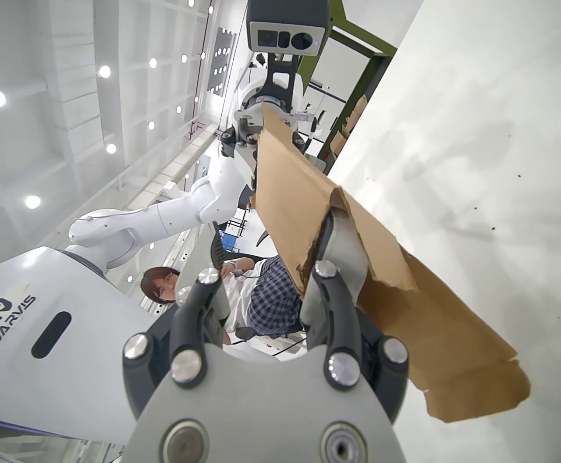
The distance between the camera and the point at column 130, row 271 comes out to 4568 millimetres.
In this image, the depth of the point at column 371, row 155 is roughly 417 millimetres.
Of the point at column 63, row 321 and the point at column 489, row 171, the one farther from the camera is the point at column 63, row 321.
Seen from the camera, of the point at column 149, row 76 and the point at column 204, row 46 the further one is the point at column 204, row 46.
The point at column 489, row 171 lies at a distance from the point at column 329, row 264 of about 231 millimetres.
